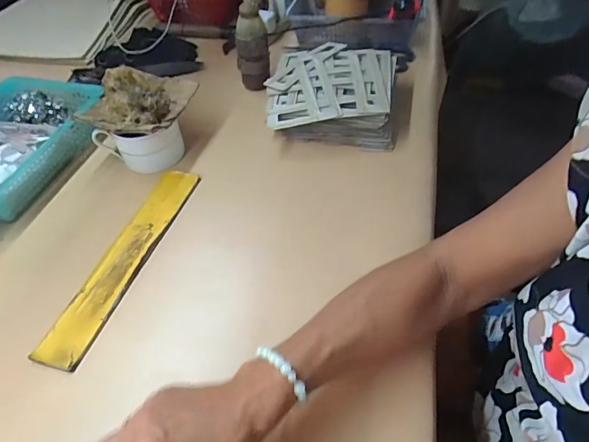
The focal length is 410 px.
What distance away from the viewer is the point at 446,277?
340mm

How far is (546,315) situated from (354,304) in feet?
0.424

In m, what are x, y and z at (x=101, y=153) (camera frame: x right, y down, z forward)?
(-0.262, -0.091, 0.559)

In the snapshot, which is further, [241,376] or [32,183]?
[32,183]

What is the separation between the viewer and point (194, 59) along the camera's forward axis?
74.3 cm

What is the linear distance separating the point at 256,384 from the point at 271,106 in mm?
396

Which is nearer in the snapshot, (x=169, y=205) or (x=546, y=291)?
(x=546, y=291)

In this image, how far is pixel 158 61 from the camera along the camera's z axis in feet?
2.488

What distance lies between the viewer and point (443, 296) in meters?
0.346

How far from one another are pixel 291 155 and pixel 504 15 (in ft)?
1.959

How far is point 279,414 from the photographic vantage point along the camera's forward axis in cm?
28.1

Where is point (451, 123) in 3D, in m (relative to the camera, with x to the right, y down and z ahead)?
(0.354, -0.220, 0.928)

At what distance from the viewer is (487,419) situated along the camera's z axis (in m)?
0.415

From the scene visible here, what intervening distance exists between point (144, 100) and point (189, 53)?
0.941 ft

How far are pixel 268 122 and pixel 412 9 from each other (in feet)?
1.032

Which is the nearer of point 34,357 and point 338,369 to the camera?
point 338,369

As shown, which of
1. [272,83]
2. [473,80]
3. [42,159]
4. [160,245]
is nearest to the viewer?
[160,245]

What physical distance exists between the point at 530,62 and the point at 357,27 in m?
0.421

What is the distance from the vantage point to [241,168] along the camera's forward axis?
56.9 centimetres

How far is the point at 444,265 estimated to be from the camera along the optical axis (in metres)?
0.335

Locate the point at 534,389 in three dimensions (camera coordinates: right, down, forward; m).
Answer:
(0.171, 0.121, 0.295)

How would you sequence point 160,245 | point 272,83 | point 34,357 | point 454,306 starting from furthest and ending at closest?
point 272,83, point 160,245, point 34,357, point 454,306

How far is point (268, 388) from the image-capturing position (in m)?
0.285
